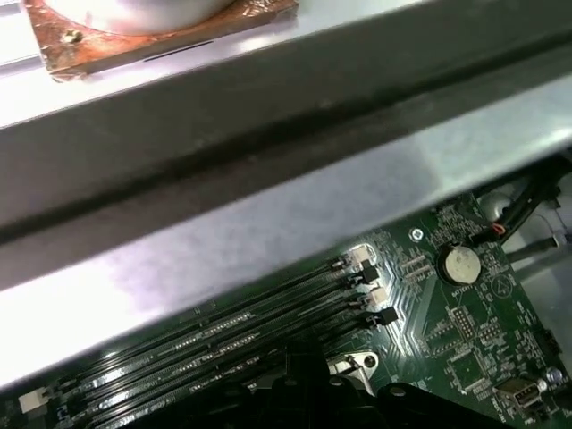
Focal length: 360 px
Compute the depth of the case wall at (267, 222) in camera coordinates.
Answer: About 1.2 inches.
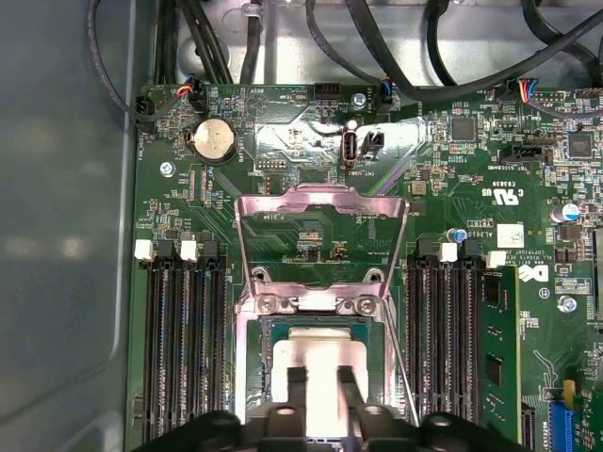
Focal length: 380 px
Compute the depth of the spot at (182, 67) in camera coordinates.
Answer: About 8.1 inches.
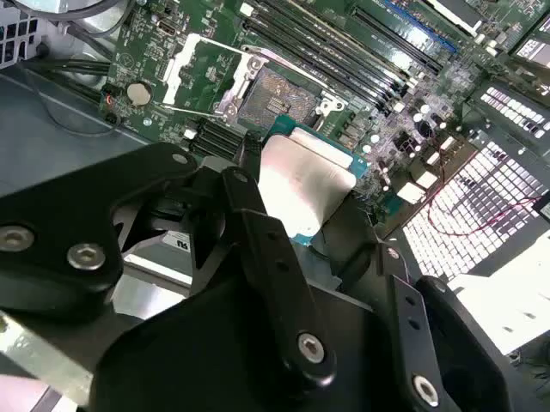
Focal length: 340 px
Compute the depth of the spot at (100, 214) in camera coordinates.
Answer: About 2.8 inches.
